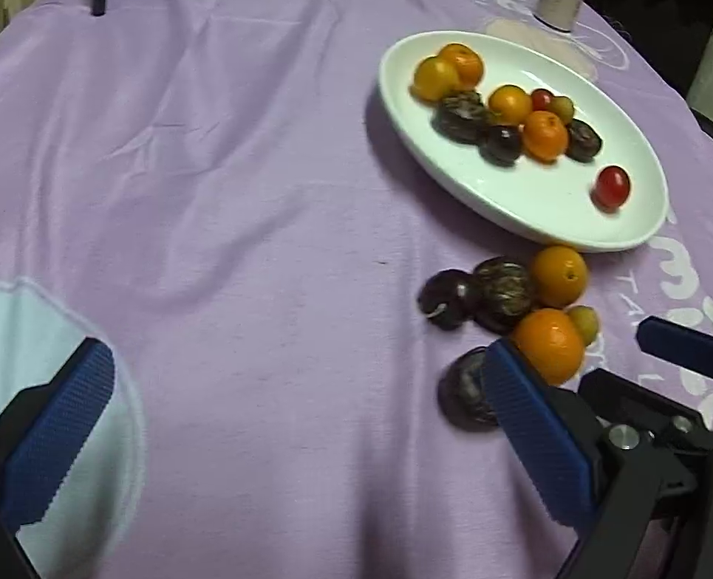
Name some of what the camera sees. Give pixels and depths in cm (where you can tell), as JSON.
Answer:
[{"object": "loose fruit", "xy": [547, 341], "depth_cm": 20.6}, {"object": "white oval plate", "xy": [487, 193]}]

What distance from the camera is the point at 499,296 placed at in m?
0.233

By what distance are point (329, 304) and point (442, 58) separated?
0.239 m

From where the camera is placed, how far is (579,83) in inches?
14.90

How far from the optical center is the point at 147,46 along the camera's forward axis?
33.3 cm

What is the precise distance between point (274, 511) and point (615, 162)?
1.219ft

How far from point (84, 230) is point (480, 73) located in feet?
1.061

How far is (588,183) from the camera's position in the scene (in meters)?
0.327

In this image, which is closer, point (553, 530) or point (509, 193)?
point (553, 530)

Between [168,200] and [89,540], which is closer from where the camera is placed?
[89,540]

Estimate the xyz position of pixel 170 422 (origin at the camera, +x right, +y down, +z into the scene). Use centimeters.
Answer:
(-7.8, 6.0, 18.0)

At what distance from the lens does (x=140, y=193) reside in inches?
9.50

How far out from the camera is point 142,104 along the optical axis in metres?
0.286

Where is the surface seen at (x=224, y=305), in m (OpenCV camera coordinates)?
(-0.064, 0.009, 0.216)

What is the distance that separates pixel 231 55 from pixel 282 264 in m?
0.222

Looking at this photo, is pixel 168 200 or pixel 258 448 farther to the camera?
pixel 168 200

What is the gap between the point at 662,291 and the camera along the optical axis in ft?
0.937

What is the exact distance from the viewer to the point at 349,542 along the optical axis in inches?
6.65
